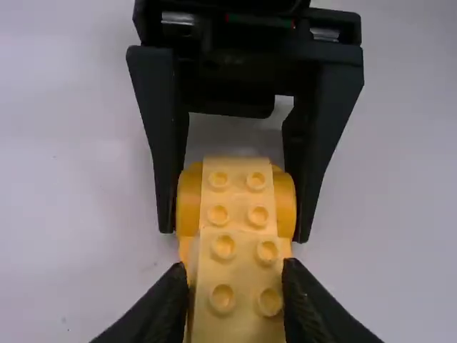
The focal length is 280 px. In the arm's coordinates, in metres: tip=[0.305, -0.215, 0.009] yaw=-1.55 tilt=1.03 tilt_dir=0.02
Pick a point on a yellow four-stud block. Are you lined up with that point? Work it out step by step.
Yellow four-stud block: at (244, 280)
Going straight down, the gripper lands at: (236, 275)
Gap right in the picture: about 0.002 m
Gap up in the picture: about -0.003 m
Picture right, in the arm's axes = (cos(yaw), sin(yaw)) = (cos(-1.55), sin(-1.55)) = (0.021, -1.000)
Picture up, in the arm's axes = (-sin(yaw), cos(yaw)) = (1.000, 0.021)
Move = gap right * picture right + gap up * picture up = 0.002 * (0.021, -1.000) + (-0.003) * (1.000, 0.021) = (-0.003, -0.002) m
New position = tip + move = (0.305, -0.215) + (-0.003, -0.002) = (0.302, -0.217) m
Length of the move = sqrt((-0.003)^2 + (-0.002)^2) = 0.004 m
Lined up (within 0.02 m)? 0.004 < 0.02, so yes
